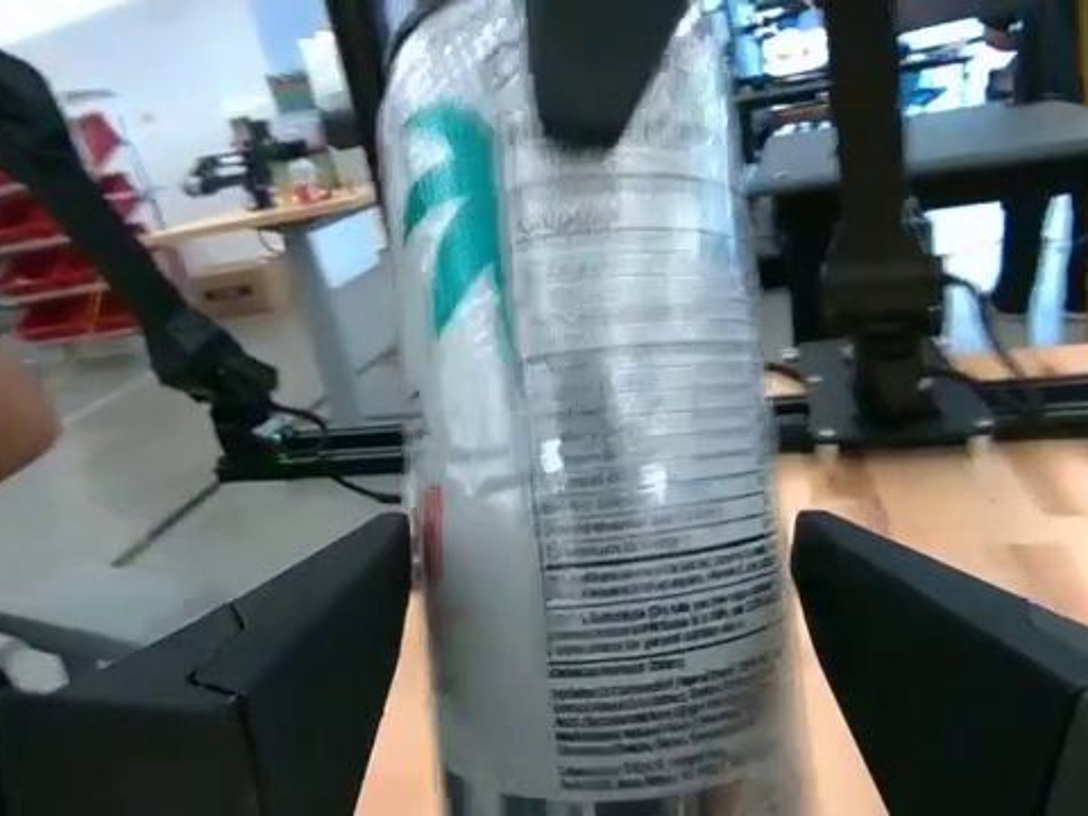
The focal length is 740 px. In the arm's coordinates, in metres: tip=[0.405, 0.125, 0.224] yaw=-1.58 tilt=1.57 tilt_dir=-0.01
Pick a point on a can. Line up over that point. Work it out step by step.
Can: at (592, 384)
Spot straight below the gripper: (611, 534)
Offset right in the picture ≈ 0.001 m
Offset up in the picture ≈ -0.006 m, ignoring height (the point only appears above the landing spot because of the viewpoint)
Picture right, in the arm's axes = (cos(yaw), sin(yaw)) = (cos(-1.58), sin(-1.58)) = (-0.009, -1.000)
Picture up, in the arm's axes = (-sin(yaw), cos(yaw)) = (1.000, -0.009)
Move = offset right · picture right + offset up · picture up = 0.001 · (-0.009, -1.000) + (-0.006) · (1.000, -0.009) = (-0.006, -0.001) m
Target = tip + move = (0.405, 0.125) + (-0.006, -0.001) = (0.399, 0.124) m
Distance to move = √((-0.006)² + (-0.001)²) = 0.006 m
Lined up to begin with (within 0.02 m)? 0.006 < 0.02, so yes
